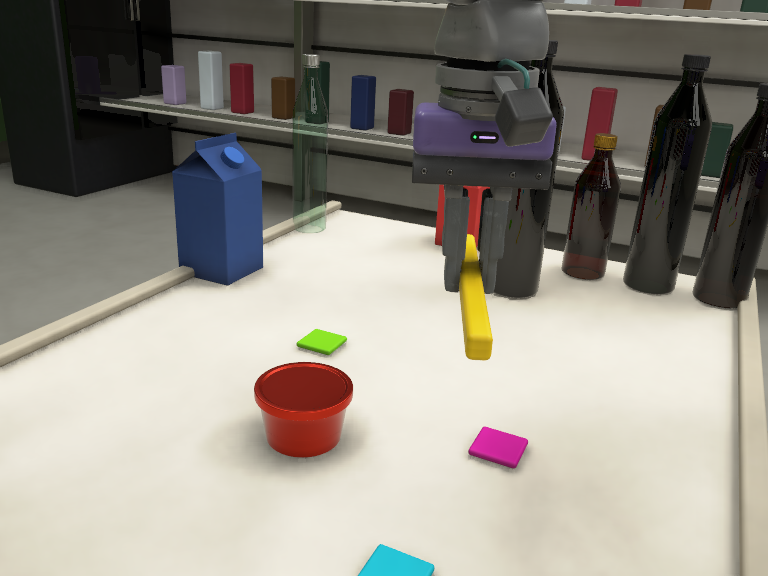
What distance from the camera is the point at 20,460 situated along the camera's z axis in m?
0.59

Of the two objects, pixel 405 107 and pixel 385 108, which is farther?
pixel 385 108

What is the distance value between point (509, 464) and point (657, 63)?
316.4cm

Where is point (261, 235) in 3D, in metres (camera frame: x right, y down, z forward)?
(-0.183, -0.079, 1.022)

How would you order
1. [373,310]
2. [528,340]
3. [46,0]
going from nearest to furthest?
1. [528,340]
2. [373,310]
3. [46,0]

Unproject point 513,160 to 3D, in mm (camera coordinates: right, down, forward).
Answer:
(88, -87, 465)

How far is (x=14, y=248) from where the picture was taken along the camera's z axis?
3.26 meters

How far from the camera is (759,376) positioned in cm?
77.2

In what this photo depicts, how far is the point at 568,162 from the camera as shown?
296.4 cm

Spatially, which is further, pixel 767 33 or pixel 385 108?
pixel 385 108

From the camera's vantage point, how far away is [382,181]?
162.05 inches

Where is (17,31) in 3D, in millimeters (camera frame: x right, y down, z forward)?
(-2069, -1448, 3854)

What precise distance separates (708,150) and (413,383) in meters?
2.62

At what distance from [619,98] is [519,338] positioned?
289.9 centimetres

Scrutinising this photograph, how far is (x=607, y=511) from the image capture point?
570mm

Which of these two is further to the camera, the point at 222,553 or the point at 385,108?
the point at 385,108

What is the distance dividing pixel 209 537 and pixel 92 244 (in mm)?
3157

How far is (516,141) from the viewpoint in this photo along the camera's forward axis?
0.39 metres

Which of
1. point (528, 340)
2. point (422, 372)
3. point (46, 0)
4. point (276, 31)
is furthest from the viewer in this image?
point (276, 31)

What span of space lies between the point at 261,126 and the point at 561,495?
10.738 ft

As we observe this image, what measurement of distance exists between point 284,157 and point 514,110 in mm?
4112

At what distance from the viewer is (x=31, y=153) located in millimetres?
4132

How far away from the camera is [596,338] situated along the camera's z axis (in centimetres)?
87.6
